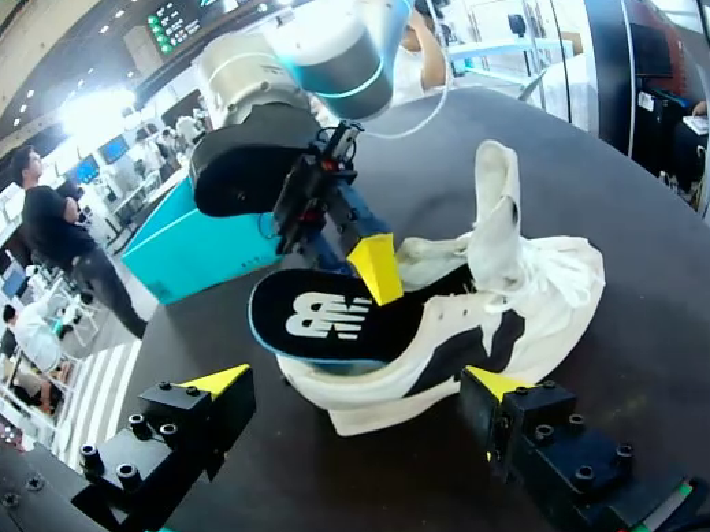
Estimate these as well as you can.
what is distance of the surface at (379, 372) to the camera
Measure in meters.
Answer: 0.165
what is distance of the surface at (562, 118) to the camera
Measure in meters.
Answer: 1.377
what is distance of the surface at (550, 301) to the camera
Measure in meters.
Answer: 0.173
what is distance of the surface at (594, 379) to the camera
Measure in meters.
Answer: 0.166
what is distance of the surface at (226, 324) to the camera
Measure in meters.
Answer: 0.386
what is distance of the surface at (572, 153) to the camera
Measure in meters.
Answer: 0.372
